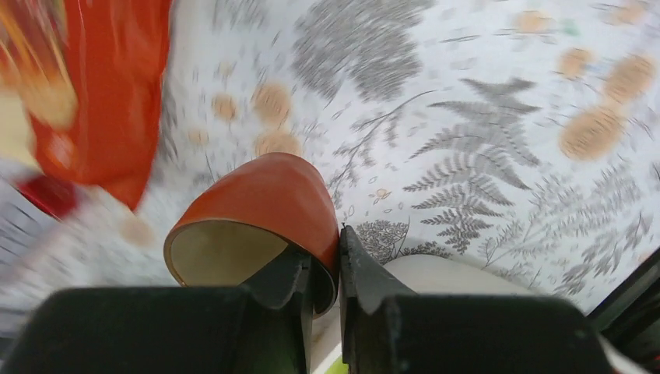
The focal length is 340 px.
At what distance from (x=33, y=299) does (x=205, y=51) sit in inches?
15.79

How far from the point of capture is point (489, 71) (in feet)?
0.76

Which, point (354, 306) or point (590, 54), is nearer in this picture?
point (354, 306)

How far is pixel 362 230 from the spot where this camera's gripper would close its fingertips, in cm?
16.2

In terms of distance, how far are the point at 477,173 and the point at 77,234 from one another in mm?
398

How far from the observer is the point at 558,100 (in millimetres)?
235

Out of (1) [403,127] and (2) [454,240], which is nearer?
(1) [403,127]

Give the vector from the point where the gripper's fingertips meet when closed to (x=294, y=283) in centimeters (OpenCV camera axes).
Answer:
(-0.7, 0.5, -6.5)

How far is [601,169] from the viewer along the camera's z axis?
25.6 centimetres

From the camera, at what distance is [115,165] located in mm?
265

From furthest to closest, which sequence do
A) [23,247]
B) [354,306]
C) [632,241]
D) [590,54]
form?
[23,247], [632,241], [590,54], [354,306]

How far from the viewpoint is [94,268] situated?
0.37 meters

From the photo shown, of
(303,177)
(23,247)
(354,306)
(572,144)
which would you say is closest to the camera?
(354,306)

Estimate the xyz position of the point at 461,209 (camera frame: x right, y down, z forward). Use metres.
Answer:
(0.111, 0.017, 0.287)

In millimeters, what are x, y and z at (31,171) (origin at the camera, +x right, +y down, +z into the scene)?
(-266, -17, 293)

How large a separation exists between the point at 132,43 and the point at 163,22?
0.03 m

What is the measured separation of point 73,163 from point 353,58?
0.24m

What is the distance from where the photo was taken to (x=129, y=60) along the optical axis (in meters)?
0.23

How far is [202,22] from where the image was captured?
235 millimetres

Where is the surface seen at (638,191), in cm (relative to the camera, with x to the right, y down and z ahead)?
(24.3, 0.1, 26.2)

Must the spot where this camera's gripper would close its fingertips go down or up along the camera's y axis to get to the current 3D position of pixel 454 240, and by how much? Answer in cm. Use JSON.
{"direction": "down", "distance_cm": 2.6}

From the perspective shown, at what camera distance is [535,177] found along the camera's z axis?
0.27 m

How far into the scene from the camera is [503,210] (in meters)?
0.28

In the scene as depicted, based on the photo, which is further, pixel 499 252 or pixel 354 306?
pixel 499 252

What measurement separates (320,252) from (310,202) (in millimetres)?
22

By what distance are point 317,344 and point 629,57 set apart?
1.198 ft

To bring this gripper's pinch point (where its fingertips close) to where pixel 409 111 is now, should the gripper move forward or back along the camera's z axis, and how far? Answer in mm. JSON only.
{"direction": "forward", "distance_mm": 101}
